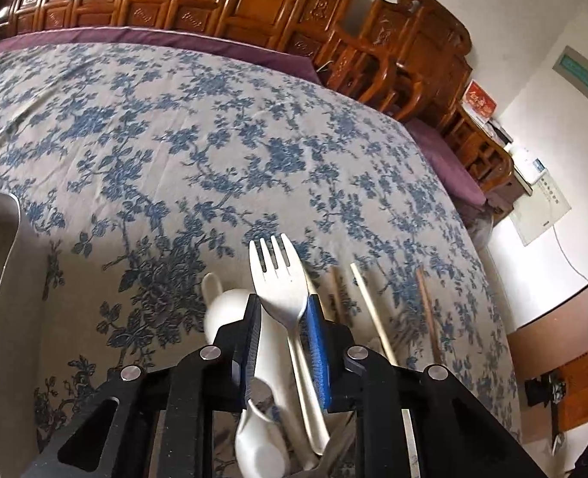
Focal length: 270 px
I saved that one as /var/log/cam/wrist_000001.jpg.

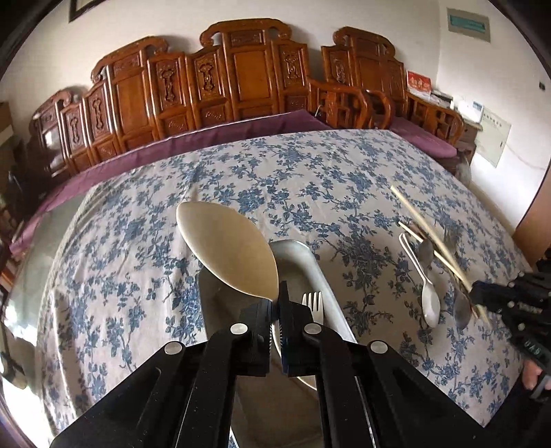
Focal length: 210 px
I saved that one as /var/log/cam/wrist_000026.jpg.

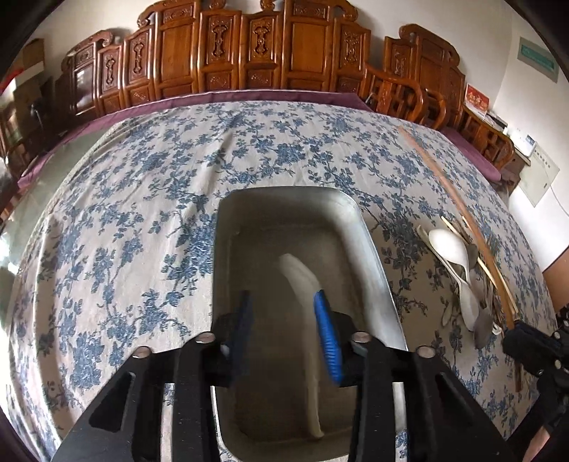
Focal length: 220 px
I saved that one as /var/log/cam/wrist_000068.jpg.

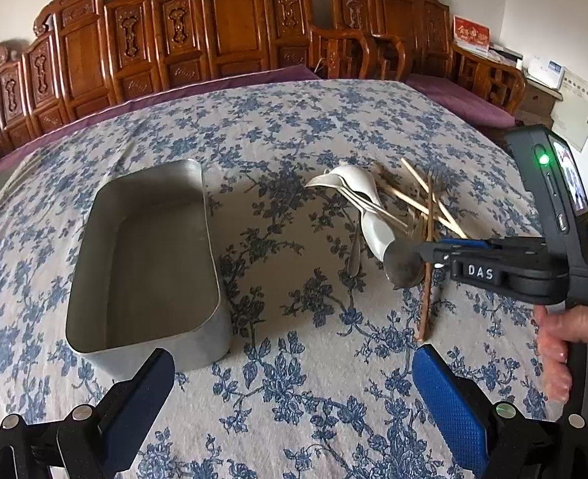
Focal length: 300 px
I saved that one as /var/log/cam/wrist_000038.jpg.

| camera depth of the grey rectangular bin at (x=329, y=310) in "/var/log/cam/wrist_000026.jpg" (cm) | 19.7 |
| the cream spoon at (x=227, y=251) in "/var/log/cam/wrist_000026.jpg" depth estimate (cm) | 11.1 |
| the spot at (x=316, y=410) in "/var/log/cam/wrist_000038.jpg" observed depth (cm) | 17.5 |
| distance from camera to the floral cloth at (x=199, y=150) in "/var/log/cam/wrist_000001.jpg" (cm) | 24.0 |
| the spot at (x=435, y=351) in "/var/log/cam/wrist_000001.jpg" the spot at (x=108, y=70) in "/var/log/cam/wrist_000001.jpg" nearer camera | spot at (x=435, y=351) in "/var/log/cam/wrist_000001.jpg" |
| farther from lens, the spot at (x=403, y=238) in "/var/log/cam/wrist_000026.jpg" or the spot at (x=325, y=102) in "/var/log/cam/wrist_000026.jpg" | spot at (x=325, y=102) in "/var/log/cam/wrist_000026.jpg" |
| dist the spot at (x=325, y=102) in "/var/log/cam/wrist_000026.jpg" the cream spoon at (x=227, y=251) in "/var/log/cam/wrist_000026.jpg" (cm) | 109.3 |
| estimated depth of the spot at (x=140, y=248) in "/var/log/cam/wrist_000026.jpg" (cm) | 30.3 |
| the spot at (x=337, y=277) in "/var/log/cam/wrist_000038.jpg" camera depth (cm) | 25.6 |
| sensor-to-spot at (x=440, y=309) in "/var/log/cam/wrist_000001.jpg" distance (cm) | 26.3 |
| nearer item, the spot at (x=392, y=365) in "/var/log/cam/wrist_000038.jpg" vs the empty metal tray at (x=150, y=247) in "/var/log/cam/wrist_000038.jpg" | spot at (x=392, y=365) in "/var/log/cam/wrist_000038.jpg" |
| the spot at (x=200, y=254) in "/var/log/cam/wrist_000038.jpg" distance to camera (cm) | 27.2 |
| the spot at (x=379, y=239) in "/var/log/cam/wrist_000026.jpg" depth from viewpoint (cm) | 29.9 |
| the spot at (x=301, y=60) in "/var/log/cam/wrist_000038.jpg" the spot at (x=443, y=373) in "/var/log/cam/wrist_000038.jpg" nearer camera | spot at (x=443, y=373) in "/var/log/cam/wrist_000038.jpg" |
